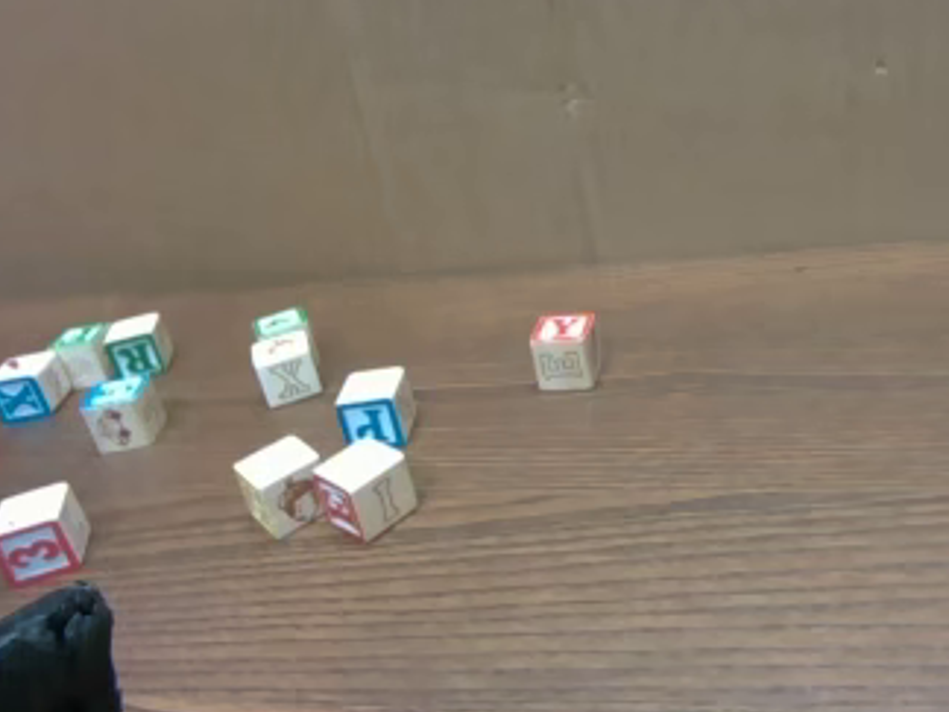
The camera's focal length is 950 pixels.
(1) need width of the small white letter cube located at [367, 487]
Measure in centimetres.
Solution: 4.3
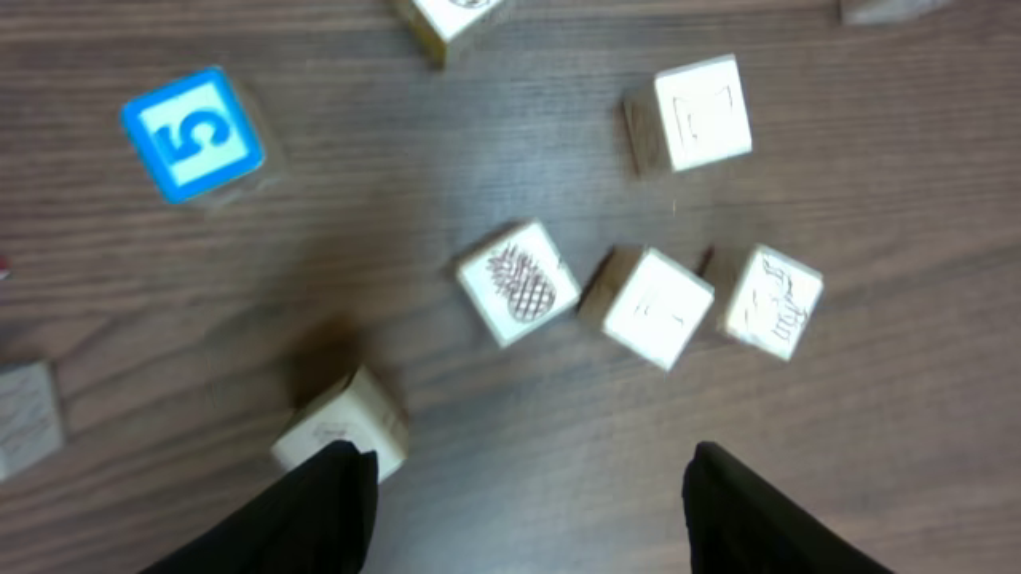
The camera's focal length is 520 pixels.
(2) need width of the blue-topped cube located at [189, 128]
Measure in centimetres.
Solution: 3.1
